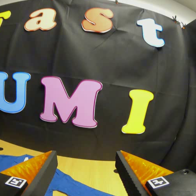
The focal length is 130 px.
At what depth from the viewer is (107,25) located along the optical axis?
71.4 cm

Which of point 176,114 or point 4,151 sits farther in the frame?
point 176,114

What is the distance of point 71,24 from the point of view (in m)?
0.689

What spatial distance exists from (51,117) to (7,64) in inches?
20.84

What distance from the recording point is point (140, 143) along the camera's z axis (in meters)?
0.793

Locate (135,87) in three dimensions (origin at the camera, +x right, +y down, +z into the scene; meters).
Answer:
(0.234, -0.072, 0.755)

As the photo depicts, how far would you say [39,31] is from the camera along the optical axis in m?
0.666

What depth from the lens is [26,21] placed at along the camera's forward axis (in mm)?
639

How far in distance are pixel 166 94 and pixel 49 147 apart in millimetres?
921

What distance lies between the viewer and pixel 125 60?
2.417ft

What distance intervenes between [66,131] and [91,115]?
0.206 metres

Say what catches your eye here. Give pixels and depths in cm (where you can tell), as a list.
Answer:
- table (88, 170): 66.8 cm
- long blue sleeve (88, 193)

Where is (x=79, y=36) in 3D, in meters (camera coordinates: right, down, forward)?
(-0.109, -0.443, 0.700)

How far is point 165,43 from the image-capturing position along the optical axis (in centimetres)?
76.4

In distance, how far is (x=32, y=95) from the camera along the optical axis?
71.0cm

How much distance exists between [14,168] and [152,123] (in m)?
0.853

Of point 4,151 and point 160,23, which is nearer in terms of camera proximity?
point 4,151
